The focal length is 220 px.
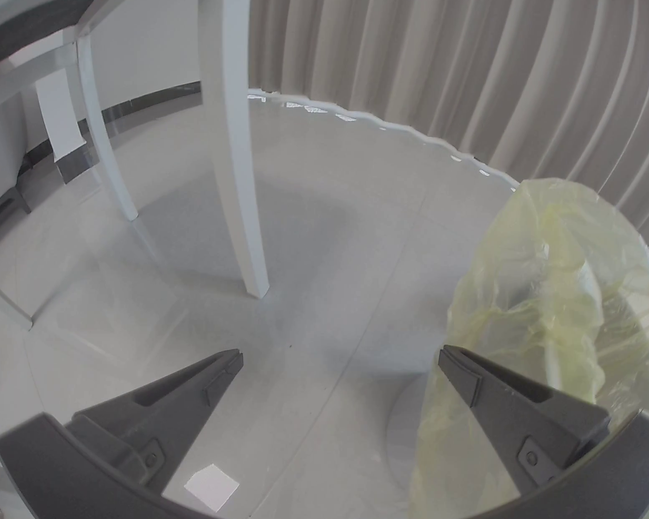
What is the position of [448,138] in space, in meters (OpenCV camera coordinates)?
(0.648, -0.629, 0.932)

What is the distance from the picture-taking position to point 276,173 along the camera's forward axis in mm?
571

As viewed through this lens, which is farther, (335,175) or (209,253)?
(335,175)

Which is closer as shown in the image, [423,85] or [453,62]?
[453,62]

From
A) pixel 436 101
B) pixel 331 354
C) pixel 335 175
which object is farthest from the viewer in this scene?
pixel 436 101

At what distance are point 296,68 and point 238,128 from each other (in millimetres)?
1411

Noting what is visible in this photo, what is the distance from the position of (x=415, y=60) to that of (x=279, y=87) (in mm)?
907

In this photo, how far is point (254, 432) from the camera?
0.217 metres

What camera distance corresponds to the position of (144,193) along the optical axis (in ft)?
1.518

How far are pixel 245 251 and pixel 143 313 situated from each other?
0.222 metres

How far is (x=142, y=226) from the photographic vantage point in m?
0.392

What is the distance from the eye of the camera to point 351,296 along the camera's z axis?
35.6 centimetres

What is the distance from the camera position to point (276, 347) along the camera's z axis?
0.290 m

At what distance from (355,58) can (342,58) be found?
0.416ft

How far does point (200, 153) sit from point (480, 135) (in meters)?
1.241

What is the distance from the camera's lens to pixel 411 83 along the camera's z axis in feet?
2.755

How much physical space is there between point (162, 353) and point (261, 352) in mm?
145

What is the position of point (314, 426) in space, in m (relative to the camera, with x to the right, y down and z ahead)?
(-0.014, 0.206, 0.230)

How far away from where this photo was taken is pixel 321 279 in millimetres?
371

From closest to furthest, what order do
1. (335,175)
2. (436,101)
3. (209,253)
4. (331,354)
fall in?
(331,354)
(209,253)
(335,175)
(436,101)

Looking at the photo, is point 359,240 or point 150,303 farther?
point 359,240

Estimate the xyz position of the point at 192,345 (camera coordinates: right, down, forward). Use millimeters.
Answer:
(-187, 124, 271)

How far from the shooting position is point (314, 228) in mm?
446
